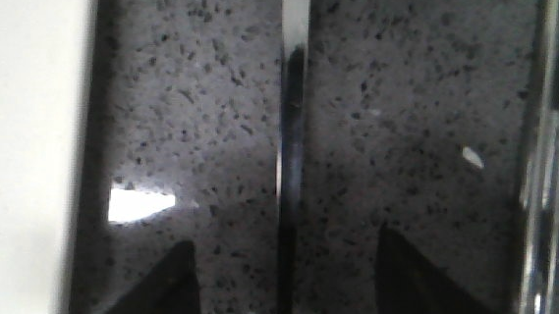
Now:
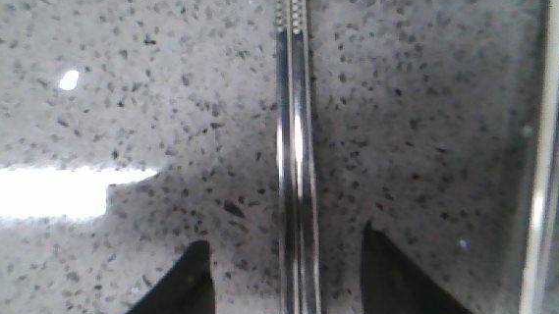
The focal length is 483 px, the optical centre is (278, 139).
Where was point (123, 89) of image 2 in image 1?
[388, 20]
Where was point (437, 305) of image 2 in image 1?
on the gripper
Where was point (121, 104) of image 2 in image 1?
[383, 35]
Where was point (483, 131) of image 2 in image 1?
out of view
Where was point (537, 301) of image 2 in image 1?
out of view
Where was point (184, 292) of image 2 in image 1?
on the gripper
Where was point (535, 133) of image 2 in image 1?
out of view
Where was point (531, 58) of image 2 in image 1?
out of view
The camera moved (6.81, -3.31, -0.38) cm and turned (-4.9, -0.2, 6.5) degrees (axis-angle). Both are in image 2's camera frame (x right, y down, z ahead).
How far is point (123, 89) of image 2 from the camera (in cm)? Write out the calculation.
Same point in image 1: (388, 20)
Lens distortion: small
With the camera's turn undone = (388, 20) rotated by (4.9, 0.2, -6.5) degrees = (376, -37)
Parallax in x = 376 − 123 = 253 px
Pixels from centre = 376 − 278 = 98 px
Depth = (focal length × move right − pixels from centre × move ahead) ÷ parallax = (483 × 6.81 − 98 × (-0.38)) ÷ 253 = (3289.23 − (-37.24)) ÷ 253 = 3326.47 ÷ 253 = 13.1 cm
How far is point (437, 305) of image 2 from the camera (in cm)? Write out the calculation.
Same point in image 1: it moves with the camera, so can't triangulate
Depth by eye ≈ 8.1 cm
